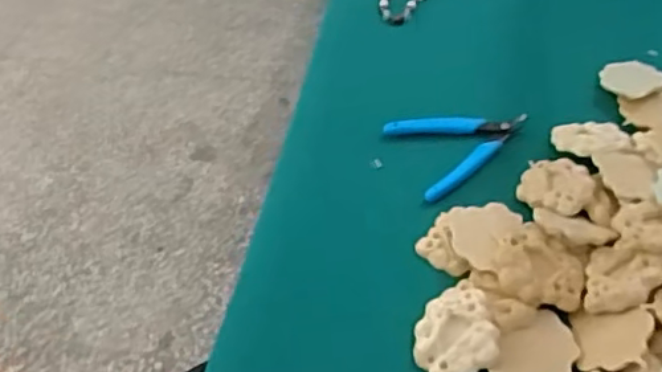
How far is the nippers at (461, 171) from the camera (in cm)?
64.7
